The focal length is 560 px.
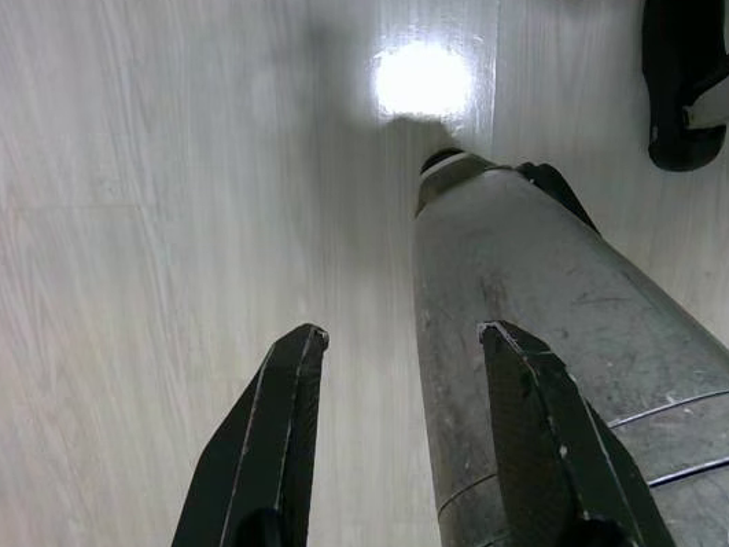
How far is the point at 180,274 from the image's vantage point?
0.697m

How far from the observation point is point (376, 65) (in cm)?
59.4

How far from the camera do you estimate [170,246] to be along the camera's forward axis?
0.686 meters

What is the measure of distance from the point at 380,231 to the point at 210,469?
0.586 metres

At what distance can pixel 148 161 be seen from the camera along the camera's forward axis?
65.5cm

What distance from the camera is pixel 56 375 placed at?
763 mm

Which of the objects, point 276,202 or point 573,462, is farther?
point 276,202

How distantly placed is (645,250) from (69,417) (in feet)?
2.579

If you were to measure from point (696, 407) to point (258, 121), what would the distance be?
1.925 ft

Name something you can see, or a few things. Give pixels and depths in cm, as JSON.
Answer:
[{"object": "pale floor", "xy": [91, 232], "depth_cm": 69.2}]

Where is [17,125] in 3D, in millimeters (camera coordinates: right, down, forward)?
(-406, -173, 656)

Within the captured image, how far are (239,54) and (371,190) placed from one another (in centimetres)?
20.3

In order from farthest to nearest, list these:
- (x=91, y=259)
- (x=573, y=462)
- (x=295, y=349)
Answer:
(x=91, y=259) → (x=295, y=349) → (x=573, y=462)

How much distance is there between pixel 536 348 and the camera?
9.3 centimetres

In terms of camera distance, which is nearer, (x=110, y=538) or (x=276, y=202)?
(x=276, y=202)

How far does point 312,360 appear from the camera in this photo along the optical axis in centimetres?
9.3

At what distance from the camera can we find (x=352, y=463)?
2.489 ft

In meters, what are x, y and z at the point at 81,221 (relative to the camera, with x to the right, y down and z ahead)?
(-0.348, -0.063, 0.688)
